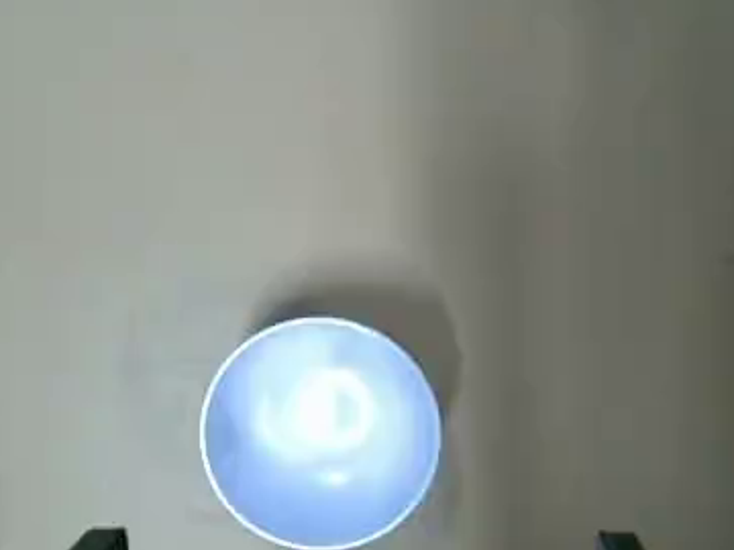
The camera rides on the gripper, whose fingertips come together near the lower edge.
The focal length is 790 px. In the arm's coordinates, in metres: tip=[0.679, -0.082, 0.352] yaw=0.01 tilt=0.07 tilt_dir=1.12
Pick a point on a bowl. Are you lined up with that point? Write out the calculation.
Bowl: pixel (321, 418)
Where the gripper would land: (387, 338)
Error right in the image ≈ -0.043 m
Error up in the image ≈ -0.054 m
Image right, in the arm's axes = (cos(yaw), sin(yaw)) = (cos(0.01), sin(0.01)) = (1.000, 0.010)
Image up, in the arm's axes = (-sin(yaw), cos(yaw)) = (-0.010, 1.000)
Move = error right × image right + error up × image up = -0.043 × (1.000, 0.010) + (-0.054) × (-0.010, 1.000) = (-0.042, -0.054) m
New position = tip + move = (0.679, -0.082) + (-0.042, -0.054) = (0.637, -0.136) m
Distance to move = √((-0.042)² + (-0.054)²) = 0.068 m
Lined up (within 0.02 m)? 0.068 ≥ 0.02, so no
